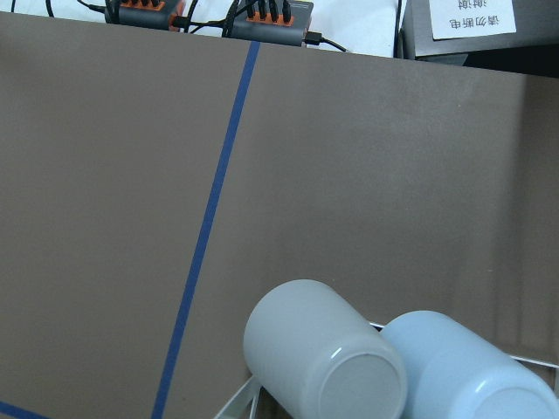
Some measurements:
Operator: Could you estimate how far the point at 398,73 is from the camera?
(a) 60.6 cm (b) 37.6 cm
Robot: (b)
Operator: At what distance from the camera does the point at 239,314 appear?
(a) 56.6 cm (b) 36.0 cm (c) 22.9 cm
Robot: (b)
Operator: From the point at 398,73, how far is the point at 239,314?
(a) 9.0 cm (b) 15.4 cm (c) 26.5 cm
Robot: (c)
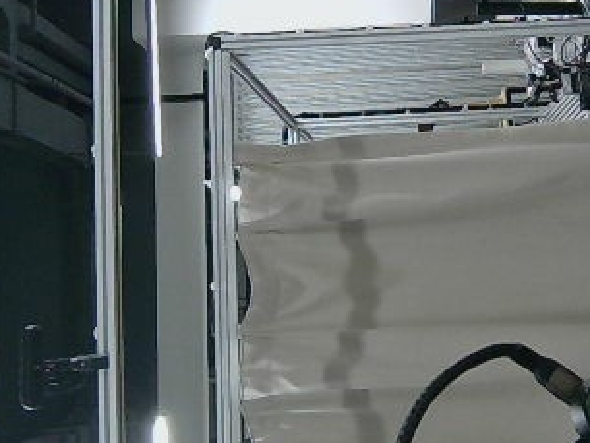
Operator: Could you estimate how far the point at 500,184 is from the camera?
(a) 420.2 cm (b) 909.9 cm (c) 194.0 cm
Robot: (c)
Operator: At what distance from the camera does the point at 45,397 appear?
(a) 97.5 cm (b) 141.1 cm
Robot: (b)
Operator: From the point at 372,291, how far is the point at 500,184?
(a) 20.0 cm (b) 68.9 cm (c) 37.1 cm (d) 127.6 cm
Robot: (c)
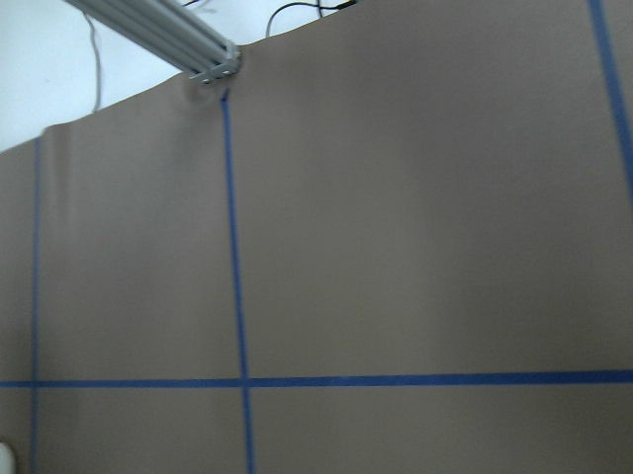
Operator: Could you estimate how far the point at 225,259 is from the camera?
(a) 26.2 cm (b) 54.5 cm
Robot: (b)
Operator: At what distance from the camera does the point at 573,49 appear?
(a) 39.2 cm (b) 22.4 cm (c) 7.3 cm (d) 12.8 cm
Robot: (a)
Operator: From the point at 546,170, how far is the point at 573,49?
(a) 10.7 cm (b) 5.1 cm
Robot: (a)
